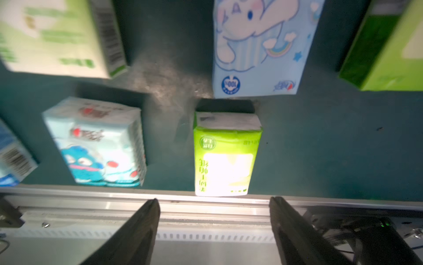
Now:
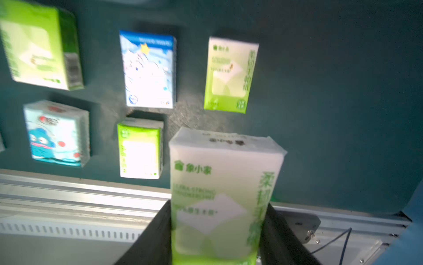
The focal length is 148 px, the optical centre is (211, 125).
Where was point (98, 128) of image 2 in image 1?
[155, 131]
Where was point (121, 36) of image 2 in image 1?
out of view
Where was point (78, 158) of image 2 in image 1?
[136, 176]
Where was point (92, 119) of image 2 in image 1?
[145, 118]
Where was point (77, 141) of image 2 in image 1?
[133, 157]
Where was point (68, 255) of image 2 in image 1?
hidden
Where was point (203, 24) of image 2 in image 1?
out of view
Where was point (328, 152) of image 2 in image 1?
out of view
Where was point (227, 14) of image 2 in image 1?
out of view
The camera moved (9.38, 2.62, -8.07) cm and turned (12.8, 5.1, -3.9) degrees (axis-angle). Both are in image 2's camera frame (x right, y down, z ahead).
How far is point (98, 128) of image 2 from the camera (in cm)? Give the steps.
Same point in image 1: (155, 131)
Lens distortion: small
With the camera's turn undone = (155, 131) rotated by (-12.8, -5.1, 3.9) degrees = (136, 161)
Shift in x = 136 - 98 = 38 px
Pixels from centre = 136 - 211 = -75 px
Depth = (focal length * move right - pixels from centre * move ahead) / shift = (148 * 9.38 - (-75) * (-8.07)) / 38 = (1388.24 - 605.25) / 38 = 782.99 / 38 = 20.6 cm
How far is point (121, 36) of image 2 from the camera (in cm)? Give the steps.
Same point in image 1: out of view, so can't triangulate
Depth by eye ~ 15.0 cm
